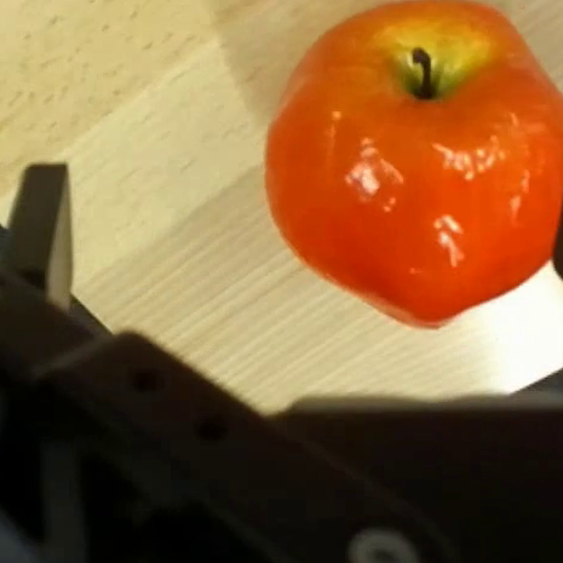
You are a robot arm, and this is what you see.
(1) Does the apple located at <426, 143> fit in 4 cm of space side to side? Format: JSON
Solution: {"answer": false}
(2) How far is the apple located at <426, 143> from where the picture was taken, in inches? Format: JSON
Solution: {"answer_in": 7.8}
